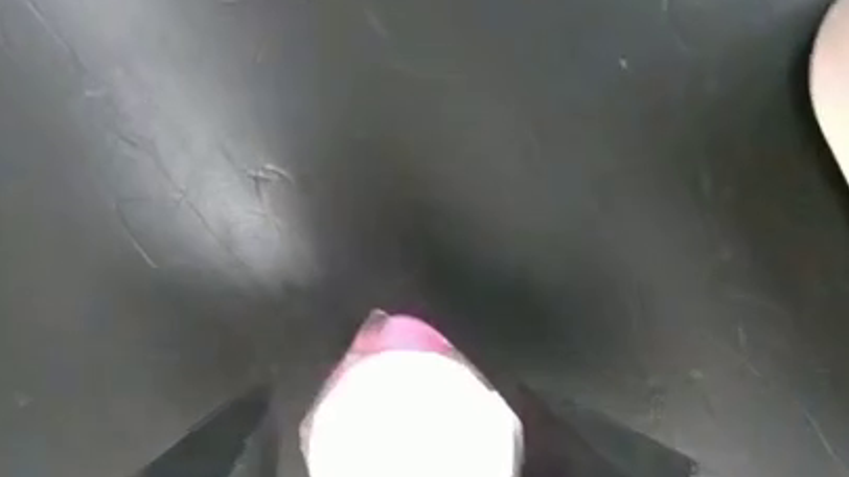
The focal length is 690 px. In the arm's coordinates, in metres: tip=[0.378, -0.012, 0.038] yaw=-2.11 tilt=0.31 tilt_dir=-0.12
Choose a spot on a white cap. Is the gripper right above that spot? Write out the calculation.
White cap: pixel (410, 459)
Going straight down, the gripper lands at: (409, 418)
Offset right in the image ≈ 0.001 m
Offset up in the image ≈ -0.001 m
Image right, in the arm's axes = (cos(yaw), sin(yaw)) = (cos(-2.11), sin(-2.11)) = (-0.513, -0.858)
Image up, in the arm's axes = (-sin(yaw), cos(yaw)) = (0.858, -0.513)
Move = offset right × image right + offset up × image up = 0.001 × (-0.513, -0.858) + (-0.001) × (0.858, -0.513) = (-0.001, 0.000) m
Goal = tip + move = (0.378, -0.012) + (-0.001, 0.000) = (0.377, -0.012) m
Length of the move = √((-0.001)² + 0.000²) = 0.001 m
Lined up (within 0.02 m)? 0.001 < 0.02, so yes
